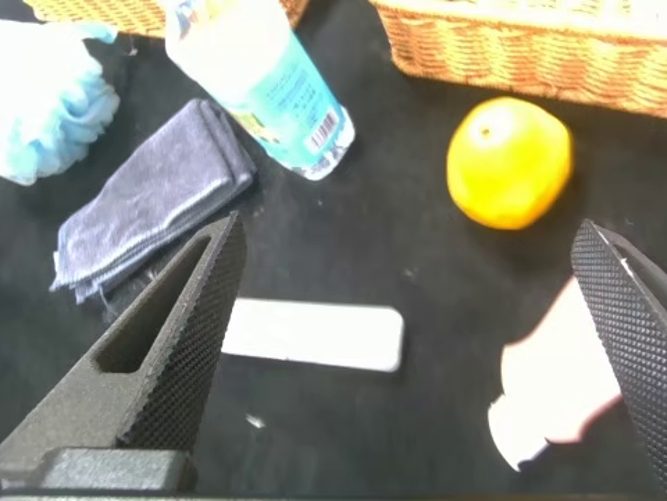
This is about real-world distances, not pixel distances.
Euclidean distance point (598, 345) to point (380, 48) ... 27.2 centimeters.
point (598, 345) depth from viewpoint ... 20.5 centimeters.
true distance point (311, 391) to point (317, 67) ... 25.7 centimeters.
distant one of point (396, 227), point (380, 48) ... Point (380, 48).
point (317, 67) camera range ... 37.8 centimeters.
